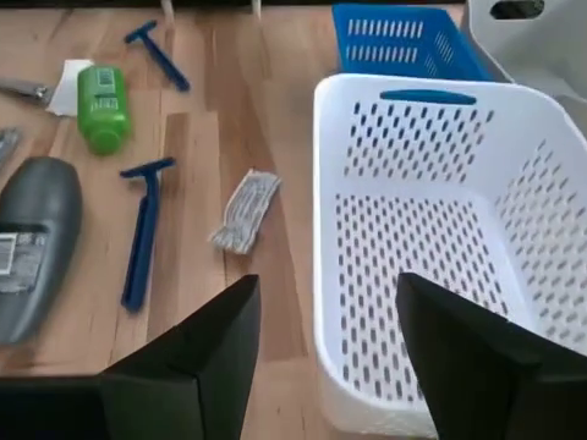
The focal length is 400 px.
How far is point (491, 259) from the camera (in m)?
0.26
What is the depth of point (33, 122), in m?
0.33
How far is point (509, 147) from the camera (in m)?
0.27
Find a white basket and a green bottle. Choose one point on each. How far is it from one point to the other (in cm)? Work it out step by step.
White basket: pixel (470, 199), depth ≈ 29.8 cm
Green bottle: pixel (103, 114), depth ≈ 30.8 cm
Gap across the image ≈ 28.9 cm
Depth gap = 30.8 − 29.8 = 1.0 cm
Distance = √(gap across the image² + depth gap²) = √(28.9² + 1.0²) = 28.9 cm
